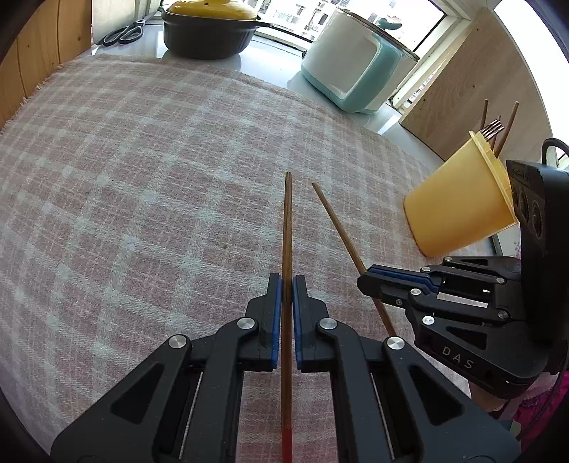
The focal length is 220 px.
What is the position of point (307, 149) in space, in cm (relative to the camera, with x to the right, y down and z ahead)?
(2.4, -8.3, 23.0)

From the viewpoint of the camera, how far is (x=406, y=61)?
8.73 inches

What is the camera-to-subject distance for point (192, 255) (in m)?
0.141

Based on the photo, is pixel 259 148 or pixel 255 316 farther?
pixel 259 148

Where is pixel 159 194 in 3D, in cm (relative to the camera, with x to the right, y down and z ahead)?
(-9.6, -2.3, 14.7)

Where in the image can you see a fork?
(493, 127)

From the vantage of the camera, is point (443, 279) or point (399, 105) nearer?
point (443, 279)

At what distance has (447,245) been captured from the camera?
20.7 centimetres

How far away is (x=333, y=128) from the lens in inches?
10.58

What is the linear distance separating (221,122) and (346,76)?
7.87 inches

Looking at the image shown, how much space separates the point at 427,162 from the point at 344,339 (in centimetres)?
45.2

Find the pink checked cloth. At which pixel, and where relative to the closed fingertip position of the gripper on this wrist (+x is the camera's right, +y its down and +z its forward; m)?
[142,178], offset (-0.114, -0.072, 0.016)

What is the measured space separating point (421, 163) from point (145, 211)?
17.12 inches

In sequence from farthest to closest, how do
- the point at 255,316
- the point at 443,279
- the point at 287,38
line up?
the point at 287,38
the point at 443,279
the point at 255,316

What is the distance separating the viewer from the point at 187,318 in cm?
12.2

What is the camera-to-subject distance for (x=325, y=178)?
0.723ft

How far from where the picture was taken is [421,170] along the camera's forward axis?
338mm

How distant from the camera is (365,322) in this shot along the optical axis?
168mm

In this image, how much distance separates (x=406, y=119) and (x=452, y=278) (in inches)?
16.20
